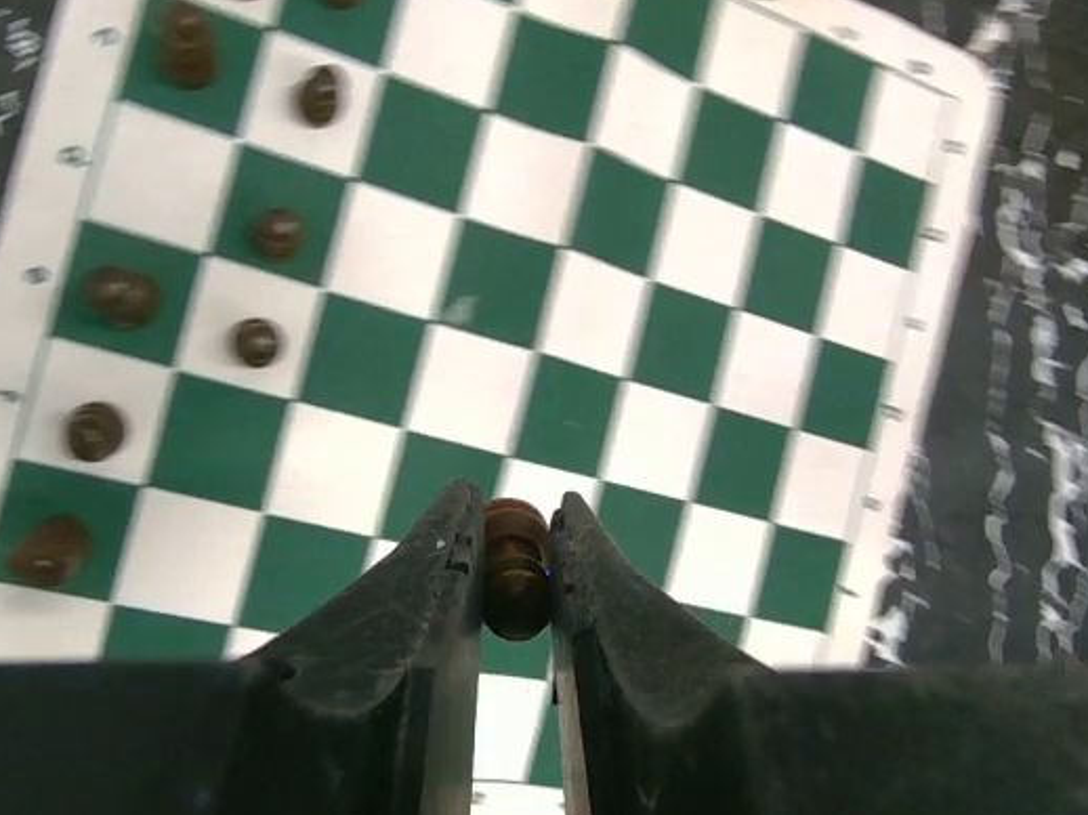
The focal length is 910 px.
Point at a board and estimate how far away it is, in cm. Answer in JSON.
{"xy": [629, 190], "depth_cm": 32.3}
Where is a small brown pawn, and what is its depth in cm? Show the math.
Location: (47, 557)
Endpoints: (26, 580), (83, 523)
Size in the image = sqrt((83 - 26)^2 + (580 - 523)^2) = 81 px
Actual size ≈ 2.3 cm
Depth = focal length * actual size / size in the image = 910 * 2.3 / 81 = 25.8 cm
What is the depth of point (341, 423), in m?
0.29
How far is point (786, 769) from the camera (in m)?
0.03
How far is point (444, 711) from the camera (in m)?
0.08
